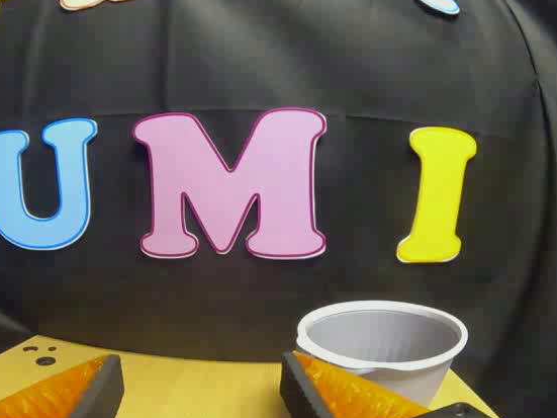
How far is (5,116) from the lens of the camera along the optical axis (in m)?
0.481

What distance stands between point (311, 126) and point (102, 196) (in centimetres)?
43.0

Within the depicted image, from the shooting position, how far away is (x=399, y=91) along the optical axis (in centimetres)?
56.5

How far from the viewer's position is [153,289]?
0.624 m

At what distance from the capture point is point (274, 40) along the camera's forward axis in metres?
0.536

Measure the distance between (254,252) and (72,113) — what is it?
1.577ft

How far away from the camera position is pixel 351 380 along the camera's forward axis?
0.117 meters

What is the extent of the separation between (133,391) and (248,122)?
646 mm

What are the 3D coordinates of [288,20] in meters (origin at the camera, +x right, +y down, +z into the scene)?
(0.044, -0.409, 0.529)

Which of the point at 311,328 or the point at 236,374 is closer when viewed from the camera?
the point at 311,328

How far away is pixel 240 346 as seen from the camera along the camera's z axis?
681 mm

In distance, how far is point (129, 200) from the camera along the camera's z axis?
574mm

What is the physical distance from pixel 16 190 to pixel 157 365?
56.5 cm

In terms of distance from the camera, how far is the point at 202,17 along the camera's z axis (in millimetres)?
510

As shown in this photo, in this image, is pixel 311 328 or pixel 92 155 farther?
pixel 92 155

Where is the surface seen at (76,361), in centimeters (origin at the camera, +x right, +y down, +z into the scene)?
(-46.1, 42.3, 58.0)

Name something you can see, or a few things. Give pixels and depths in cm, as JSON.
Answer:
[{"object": "bin", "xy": [382, 347], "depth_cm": 44.6}]
